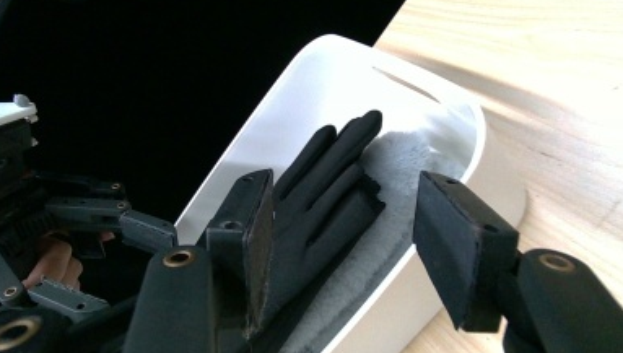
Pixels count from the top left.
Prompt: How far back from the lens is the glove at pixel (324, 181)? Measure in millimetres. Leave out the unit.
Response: 224

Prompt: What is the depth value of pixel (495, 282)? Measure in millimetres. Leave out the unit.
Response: 72

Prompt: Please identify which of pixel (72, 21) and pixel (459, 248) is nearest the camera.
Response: pixel (459, 248)

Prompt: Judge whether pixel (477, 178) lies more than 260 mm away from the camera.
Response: Nope.

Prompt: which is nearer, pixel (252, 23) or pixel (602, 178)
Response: pixel (602, 178)

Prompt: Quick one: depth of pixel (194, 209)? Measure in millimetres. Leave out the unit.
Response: 329

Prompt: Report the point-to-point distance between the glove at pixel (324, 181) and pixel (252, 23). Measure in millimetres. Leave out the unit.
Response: 721

